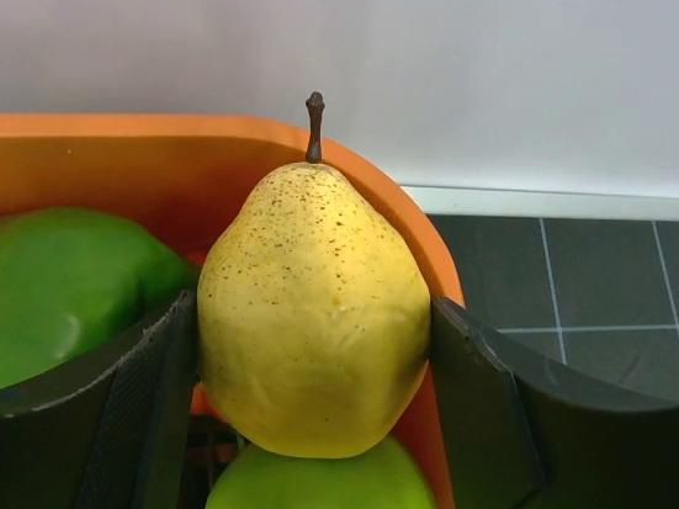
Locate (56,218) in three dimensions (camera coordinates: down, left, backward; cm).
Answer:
(-1.0, 8.2, -13.7)

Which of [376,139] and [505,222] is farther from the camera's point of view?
[505,222]

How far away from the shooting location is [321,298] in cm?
11.3

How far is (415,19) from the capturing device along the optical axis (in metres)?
0.196

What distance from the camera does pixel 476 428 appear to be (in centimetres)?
10.2

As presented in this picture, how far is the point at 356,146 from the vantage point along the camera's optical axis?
0.297 metres

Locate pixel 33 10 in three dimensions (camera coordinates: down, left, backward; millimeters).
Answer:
(-93, 117, -179)

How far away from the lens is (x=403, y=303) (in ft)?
0.406

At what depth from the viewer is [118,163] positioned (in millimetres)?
151

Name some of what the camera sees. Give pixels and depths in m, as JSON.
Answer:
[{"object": "yellow pear", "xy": [313, 307], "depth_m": 0.113}, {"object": "dark green toy", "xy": [42, 282], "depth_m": 0.124}, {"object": "green apple", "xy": [319, 505], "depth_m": 0.130}]

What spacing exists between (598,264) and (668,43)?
18.7cm

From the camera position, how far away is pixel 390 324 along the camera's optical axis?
0.119 meters

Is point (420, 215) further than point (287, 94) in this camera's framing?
No

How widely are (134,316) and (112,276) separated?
0.042ft

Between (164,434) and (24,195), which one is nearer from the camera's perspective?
(164,434)

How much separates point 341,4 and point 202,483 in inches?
7.77

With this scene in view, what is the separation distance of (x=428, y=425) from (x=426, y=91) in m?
0.164

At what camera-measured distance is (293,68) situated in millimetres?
223
